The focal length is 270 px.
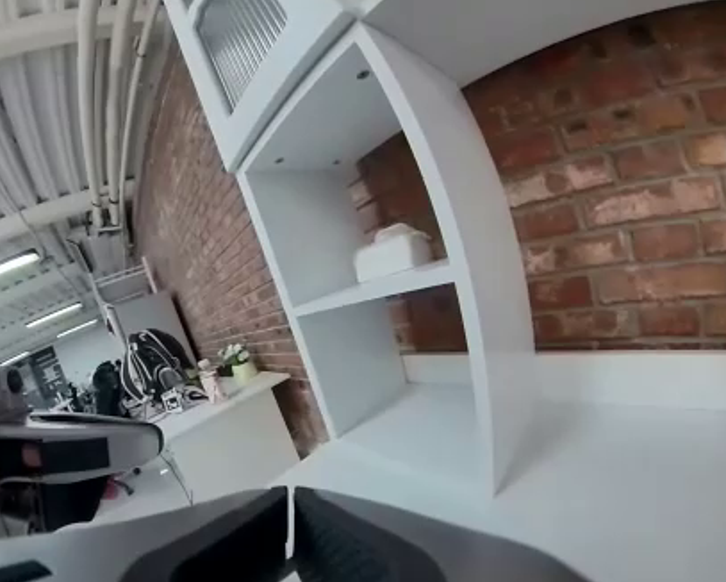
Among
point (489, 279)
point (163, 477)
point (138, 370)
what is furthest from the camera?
point (163, 477)

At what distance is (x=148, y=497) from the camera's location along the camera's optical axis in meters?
1.22

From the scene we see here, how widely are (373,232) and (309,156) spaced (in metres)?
0.27

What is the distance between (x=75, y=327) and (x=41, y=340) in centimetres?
59.8

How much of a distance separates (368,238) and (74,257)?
4.33 metres

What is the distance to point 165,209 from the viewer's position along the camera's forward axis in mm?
1631

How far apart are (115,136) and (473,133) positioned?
7.188 ft

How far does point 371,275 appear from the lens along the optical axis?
44.5 cm

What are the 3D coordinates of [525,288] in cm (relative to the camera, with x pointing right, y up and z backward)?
(23.9, 1.1, -39.5)

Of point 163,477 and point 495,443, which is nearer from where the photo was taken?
point 495,443

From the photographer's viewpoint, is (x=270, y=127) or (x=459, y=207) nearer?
(x=459, y=207)

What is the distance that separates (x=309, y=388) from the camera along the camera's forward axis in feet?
3.38

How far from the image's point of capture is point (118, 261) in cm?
296.5

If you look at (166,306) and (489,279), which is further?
(166,306)

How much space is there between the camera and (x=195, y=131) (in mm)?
1068

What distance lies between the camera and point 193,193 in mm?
1247

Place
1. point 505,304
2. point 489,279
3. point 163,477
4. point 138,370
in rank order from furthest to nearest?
point 163,477
point 138,370
point 505,304
point 489,279

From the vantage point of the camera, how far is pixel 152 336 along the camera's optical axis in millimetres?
1071

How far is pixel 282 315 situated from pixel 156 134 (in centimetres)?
160.9

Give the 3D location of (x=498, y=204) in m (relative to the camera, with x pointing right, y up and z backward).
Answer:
(0.176, 0.114, -0.353)

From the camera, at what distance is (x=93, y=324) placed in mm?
2890

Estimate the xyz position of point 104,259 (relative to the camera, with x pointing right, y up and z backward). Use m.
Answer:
(-3.504, 0.651, -2.730)

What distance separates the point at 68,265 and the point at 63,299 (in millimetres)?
661
